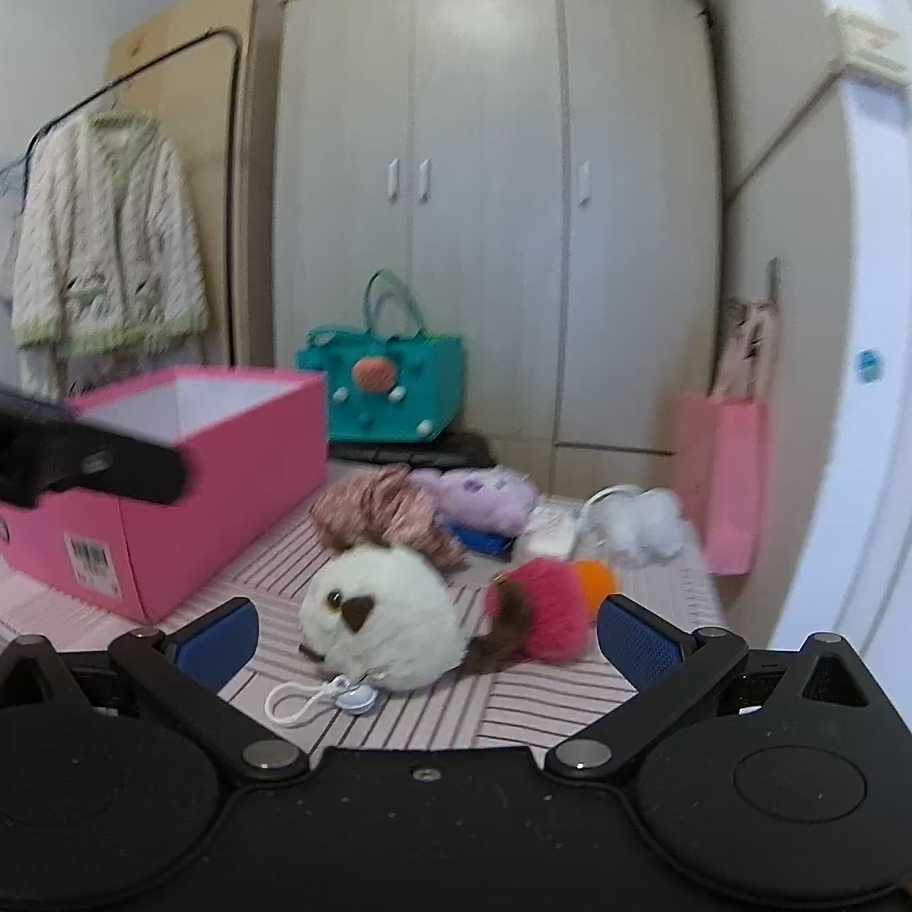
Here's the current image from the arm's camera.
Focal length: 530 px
For the white plush at 409,638, the width is 3.1 inches.
Checking the white plush at 409,638 against the pink box, the one with less depth is the white plush.
The distance between the camera and the purple plush at 496,500 comes out to 15.6 inches.
